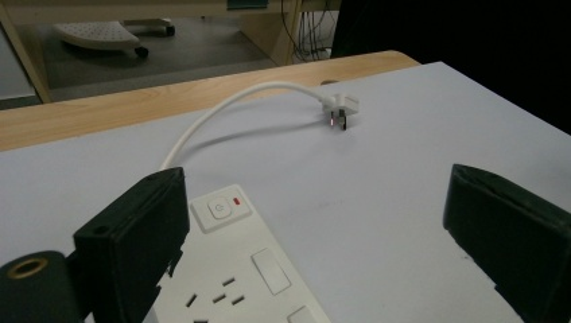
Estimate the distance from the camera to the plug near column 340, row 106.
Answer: 33.2 cm.
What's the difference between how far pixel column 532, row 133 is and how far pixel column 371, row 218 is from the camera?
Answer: 15.3 cm.
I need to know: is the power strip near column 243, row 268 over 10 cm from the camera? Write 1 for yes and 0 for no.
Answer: 1
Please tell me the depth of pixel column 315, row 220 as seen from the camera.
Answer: 25.3 cm.
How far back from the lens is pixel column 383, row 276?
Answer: 22.5 cm.
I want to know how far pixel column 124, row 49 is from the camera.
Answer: 154.0 cm.
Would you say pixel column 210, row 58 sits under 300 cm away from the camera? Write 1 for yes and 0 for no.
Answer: 1
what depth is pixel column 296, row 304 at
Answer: 17.6 cm.
